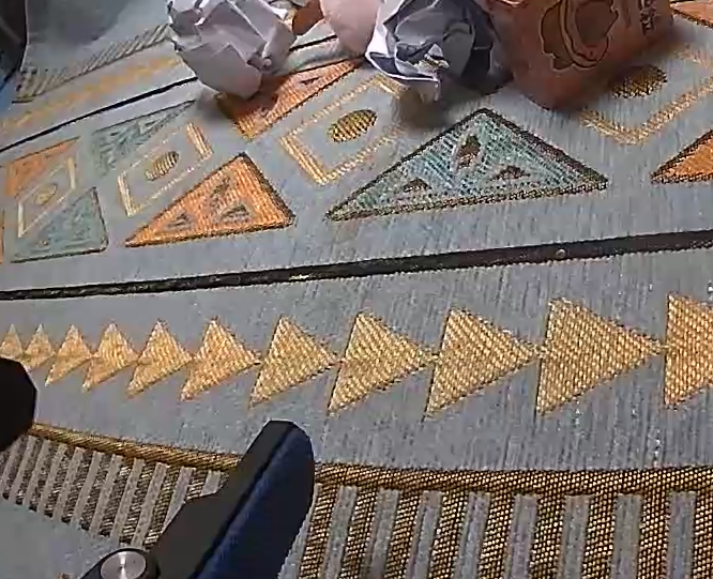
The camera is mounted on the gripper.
Query: Work out how far point column 173, row 292 is from the camera's viewpoint. Measure in centimeters. Answer in JSON.
Result: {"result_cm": 22.1}
Query: Which of these two is further from the camera: point column 506, row 493, point column 701, row 533? Answer in JSON.
Result: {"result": "point column 506, row 493"}
Query: Could you estimate how far point column 166, row 412 is from the camera? Measure in centimeters. Answer in JSON.
Result: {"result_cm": 18.9}
Query: What distance separates point column 539, row 247 from the camera? Measure in centimeters. Answer in JSON.
Result: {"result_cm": 16.0}
